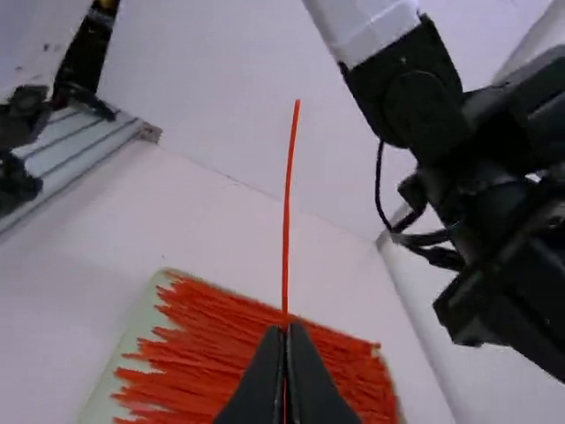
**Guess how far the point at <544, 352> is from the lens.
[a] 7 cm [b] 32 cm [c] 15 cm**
c

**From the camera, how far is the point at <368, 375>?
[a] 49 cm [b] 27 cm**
a

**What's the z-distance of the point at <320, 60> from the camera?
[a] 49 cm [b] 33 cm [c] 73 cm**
c

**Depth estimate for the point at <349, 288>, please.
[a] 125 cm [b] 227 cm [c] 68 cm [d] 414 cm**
c

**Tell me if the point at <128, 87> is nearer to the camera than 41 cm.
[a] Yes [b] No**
b

